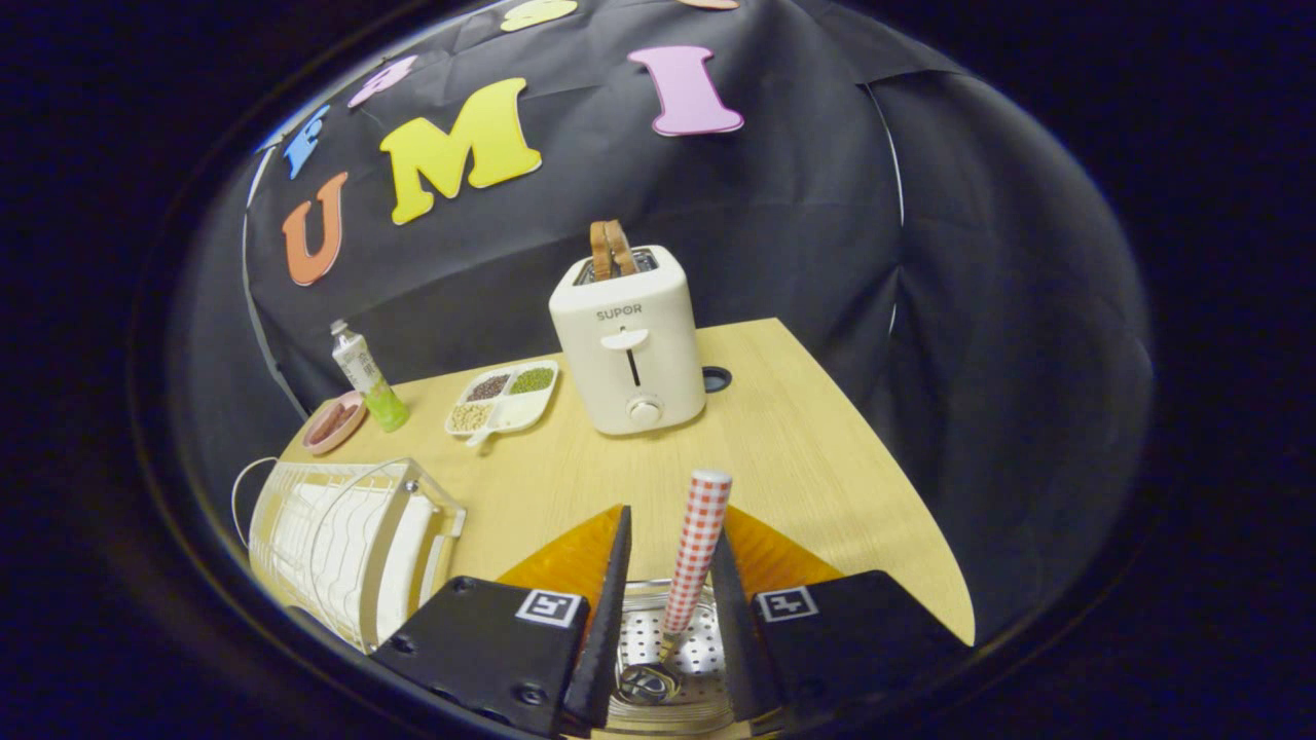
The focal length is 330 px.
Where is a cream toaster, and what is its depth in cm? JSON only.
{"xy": [623, 317], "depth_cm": 25.8}
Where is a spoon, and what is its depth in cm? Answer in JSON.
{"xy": [705, 517], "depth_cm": 8.9}
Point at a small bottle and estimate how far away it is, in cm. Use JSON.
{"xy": [395, 414], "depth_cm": 39.8}
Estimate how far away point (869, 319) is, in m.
0.631
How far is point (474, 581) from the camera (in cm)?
6.3
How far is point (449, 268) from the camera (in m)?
0.505
